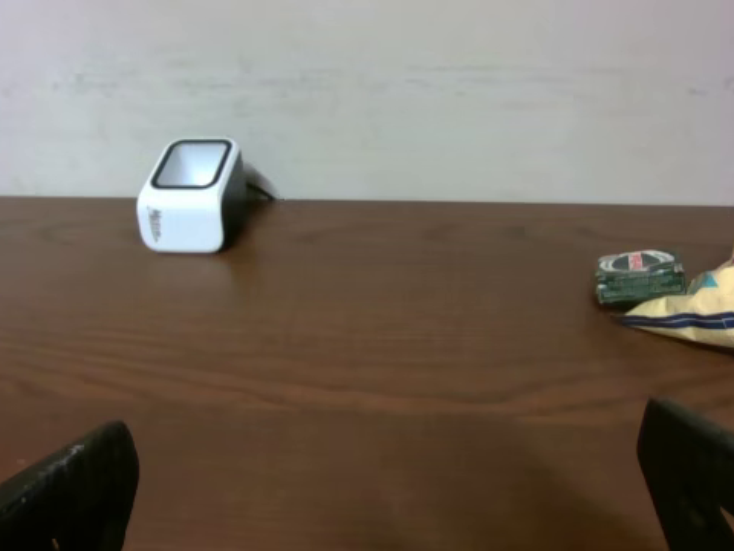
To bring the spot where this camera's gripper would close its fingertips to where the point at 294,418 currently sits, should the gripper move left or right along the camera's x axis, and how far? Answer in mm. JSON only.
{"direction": "left", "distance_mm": 48}

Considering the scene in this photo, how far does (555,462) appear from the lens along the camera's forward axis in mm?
282

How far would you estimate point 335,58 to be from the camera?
1.761ft

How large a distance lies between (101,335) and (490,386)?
0.999 feet

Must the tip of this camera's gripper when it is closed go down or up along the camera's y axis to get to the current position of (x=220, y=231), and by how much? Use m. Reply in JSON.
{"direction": "up", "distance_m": 0.078}

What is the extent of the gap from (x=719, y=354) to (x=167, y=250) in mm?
493

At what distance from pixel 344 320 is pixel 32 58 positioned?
1.640ft

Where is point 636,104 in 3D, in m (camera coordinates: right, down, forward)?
(0.290, -0.183, 0.524)

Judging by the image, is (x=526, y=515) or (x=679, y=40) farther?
(x=679, y=40)

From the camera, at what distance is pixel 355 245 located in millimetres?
516

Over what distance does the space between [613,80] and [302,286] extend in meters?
0.39

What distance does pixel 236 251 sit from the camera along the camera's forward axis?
20.24 inches

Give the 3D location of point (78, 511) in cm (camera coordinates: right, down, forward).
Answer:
(-4.3, 3.5, 7.4)

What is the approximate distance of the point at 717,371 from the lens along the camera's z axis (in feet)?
1.12

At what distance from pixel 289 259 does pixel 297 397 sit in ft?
0.62

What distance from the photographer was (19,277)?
1.583 ft

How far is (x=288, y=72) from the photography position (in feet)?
1.80

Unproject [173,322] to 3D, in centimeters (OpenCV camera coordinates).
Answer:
(-16.0, 3.9, 41.2)

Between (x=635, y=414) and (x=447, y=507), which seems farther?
(x=635, y=414)

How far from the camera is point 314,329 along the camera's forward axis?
15.65 inches

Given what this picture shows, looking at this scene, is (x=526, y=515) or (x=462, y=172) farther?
(x=462, y=172)

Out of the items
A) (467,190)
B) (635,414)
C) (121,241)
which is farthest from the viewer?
(467,190)

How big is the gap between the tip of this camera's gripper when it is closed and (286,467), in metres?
0.21

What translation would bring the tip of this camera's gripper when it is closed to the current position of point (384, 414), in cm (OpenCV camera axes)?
(1.0, 5.4, 22.4)

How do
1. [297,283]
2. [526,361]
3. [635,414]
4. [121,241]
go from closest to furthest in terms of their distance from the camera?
1. [635,414]
2. [526,361]
3. [297,283]
4. [121,241]

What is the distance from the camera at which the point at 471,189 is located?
592 mm

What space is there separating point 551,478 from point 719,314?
0.17 m
